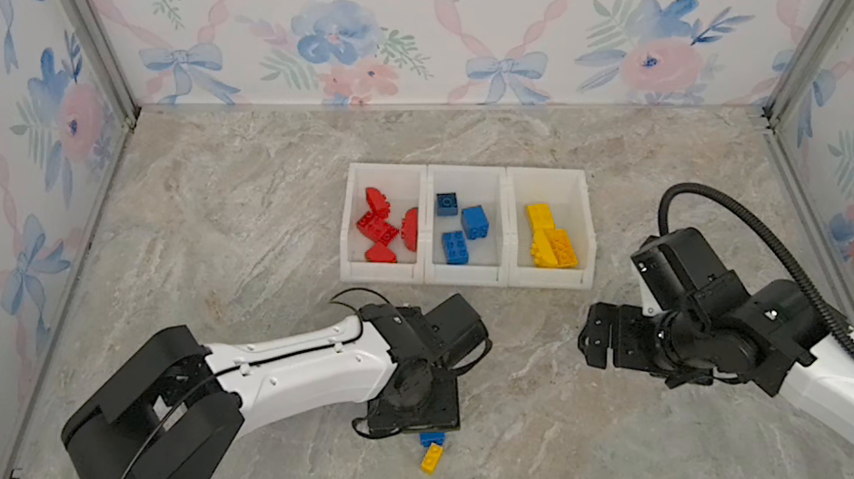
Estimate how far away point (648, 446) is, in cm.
86.2
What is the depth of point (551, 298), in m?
0.993
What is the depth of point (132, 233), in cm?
106.3
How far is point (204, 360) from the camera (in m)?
0.485
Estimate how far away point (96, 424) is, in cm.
47.1
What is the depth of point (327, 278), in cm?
101.5
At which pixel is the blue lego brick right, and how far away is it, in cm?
(475, 219), 105.2 cm
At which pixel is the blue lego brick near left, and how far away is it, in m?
(457, 253), 1.018 m
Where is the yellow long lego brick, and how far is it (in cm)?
(543, 258), 100.4 cm
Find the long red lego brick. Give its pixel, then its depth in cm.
(375, 223), 105.1 cm
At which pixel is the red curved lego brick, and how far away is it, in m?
(379, 210), 1.069 m
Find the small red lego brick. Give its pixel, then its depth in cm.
(382, 253), 103.5 cm
